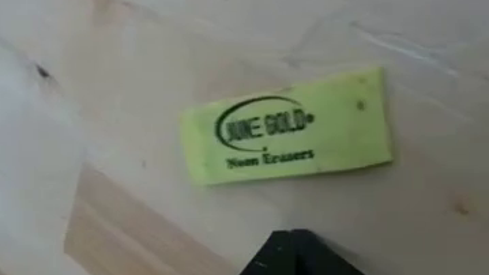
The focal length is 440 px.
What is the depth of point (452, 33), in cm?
7.4
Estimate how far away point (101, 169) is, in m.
0.12
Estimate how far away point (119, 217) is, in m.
0.12
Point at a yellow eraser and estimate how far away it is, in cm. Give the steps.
Pixel: (307, 130)
Edge pixels: (279, 90), (294, 175)
Apparent size = sqrt((294 - 279)^2 + (175 - 90)^2) = 86 px
Real size: about 1.8 cm
Distance = focal length * real size / apparent size = 440 * 1.8 / 86 = 9.2 cm
